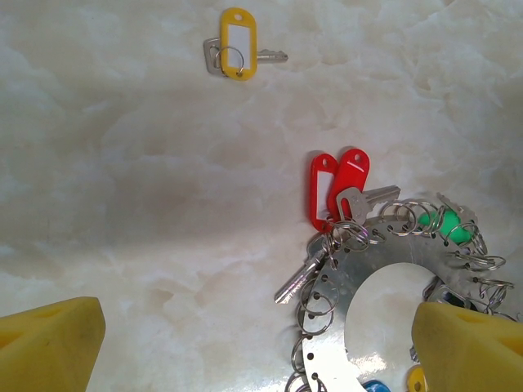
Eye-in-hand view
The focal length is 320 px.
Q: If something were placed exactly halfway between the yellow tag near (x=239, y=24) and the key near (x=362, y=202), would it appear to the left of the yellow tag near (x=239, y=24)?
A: no
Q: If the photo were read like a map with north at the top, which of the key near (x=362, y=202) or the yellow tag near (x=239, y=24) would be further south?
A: the key
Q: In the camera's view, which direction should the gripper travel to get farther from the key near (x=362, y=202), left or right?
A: left
